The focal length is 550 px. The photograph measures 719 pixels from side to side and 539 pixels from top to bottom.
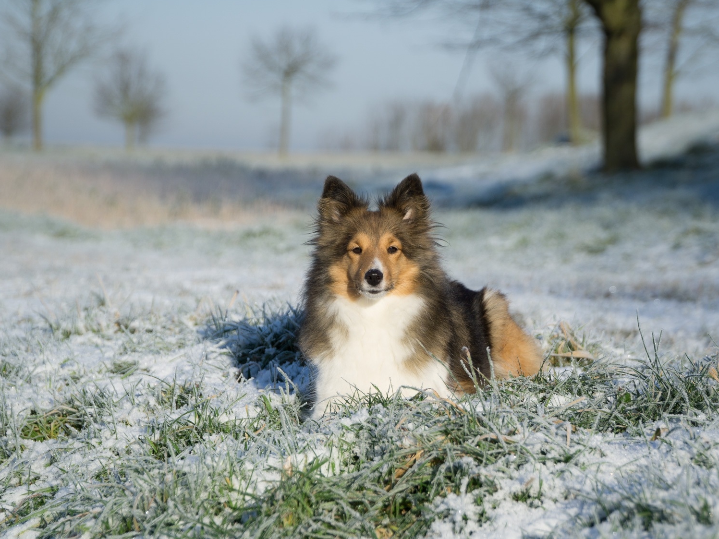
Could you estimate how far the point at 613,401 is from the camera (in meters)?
2.78

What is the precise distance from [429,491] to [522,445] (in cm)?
44

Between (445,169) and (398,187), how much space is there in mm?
23110

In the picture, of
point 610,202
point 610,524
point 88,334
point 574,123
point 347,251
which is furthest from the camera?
point 574,123

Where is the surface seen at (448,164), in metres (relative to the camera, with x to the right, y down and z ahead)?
(5.75, -6.77, 35.78)

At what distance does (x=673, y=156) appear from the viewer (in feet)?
49.7

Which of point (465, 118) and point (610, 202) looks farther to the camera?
point (465, 118)

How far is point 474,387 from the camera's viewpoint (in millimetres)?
3221

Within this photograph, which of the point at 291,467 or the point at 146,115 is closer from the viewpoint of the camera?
the point at 291,467

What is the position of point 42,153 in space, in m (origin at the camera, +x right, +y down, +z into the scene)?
(-18.02, -6.58, 31.42)

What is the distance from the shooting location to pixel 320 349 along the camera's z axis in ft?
10.5

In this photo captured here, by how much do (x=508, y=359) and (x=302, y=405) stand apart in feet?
4.77

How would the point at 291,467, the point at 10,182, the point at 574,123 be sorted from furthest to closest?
the point at 574,123 > the point at 10,182 > the point at 291,467

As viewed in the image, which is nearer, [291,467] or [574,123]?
[291,467]

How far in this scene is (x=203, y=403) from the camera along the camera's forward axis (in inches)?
119

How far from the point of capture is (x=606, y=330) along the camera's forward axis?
4.83m

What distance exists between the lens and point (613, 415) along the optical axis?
2.66m

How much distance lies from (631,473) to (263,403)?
1857 millimetres

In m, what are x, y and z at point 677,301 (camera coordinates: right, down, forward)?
(3.69, 0.37, 6.40)

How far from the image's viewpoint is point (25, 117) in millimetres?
55571

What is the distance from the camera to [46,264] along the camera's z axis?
8.24 metres

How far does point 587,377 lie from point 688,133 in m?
17.8

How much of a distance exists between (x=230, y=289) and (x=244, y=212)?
882cm
